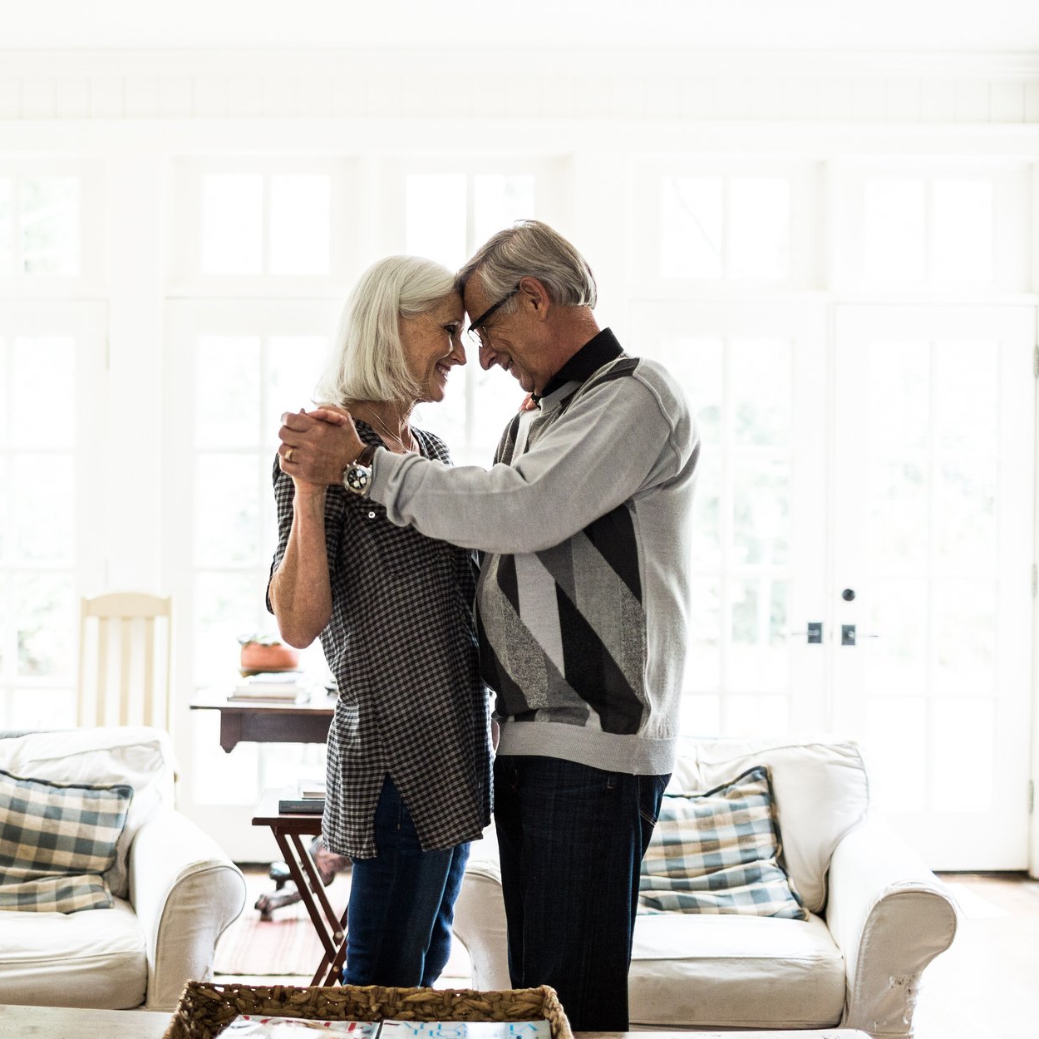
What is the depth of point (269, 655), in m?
3.721
